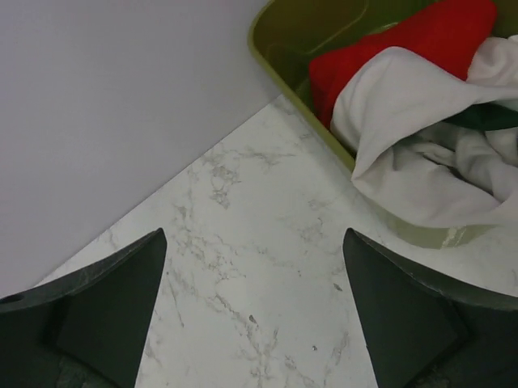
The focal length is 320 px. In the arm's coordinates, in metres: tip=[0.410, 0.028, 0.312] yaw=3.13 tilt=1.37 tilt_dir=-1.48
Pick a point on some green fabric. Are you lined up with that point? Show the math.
Green fabric: pixel (484, 117)
Spot straight below the gripper: (365, 311)
Offset right in the image ≈ 0.139 m
Offset up in the image ≈ 0.112 m
Image right, in the arm's axes = (cos(yaw), sin(yaw)) = (cos(3.13), sin(3.13)) = (-1.000, 0.012)
Image up, in the arm's axes = (-sin(yaw), cos(yaw)) = (-0.012, -1.000)
Move = offset right · image right + offset up · image up = 0.139 · (-1.000, 0.012) + 0.112 · (-0.012, -1.000) = (-0.140, -0.110) m
New position = tip + move = (0.410, 0.028) + (-0.140, -0.110) = (0.270, -0.082) m
Length of the move = √((-0.140)² + (-0.110)²) = 0.178 m
Lined up (within 0.02 m)? 0.178 ≥ 0.02, so no
